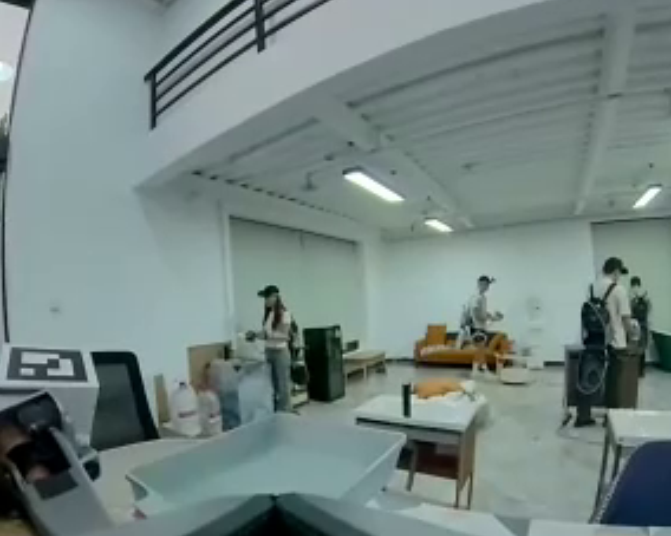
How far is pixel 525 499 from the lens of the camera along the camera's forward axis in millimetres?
1938

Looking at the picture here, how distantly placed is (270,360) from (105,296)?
6.025 ft

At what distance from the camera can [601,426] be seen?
2972 millimetres

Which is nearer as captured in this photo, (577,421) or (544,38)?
(544,38)

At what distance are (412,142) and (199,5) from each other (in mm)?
2524

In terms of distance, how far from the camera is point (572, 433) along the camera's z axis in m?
2.92

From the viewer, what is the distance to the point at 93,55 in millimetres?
2834

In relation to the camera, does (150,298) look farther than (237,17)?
Yes

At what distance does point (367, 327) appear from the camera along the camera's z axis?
630.0cm

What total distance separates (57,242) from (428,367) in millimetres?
5841

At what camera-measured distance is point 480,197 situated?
5224mm

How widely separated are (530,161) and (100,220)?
14.898ft

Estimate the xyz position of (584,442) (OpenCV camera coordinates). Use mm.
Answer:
(2277, 1455, 2678)

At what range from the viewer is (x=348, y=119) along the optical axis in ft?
9.00

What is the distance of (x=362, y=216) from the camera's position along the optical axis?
632.7cm

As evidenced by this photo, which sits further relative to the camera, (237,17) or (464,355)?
(464,355)

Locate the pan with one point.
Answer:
[251,461]

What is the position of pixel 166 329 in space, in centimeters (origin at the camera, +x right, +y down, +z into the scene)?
(-168.3, 59.3, 324.8)
